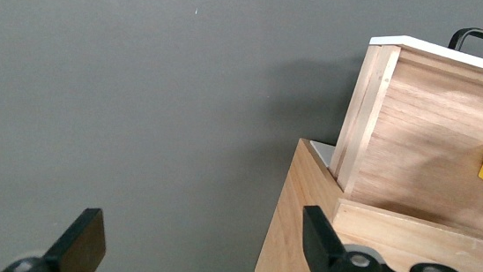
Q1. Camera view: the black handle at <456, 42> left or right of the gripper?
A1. right

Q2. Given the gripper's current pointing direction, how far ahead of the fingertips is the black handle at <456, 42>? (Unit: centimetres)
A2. 21.6 cm

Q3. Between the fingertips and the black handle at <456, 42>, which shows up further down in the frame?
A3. the fingertips

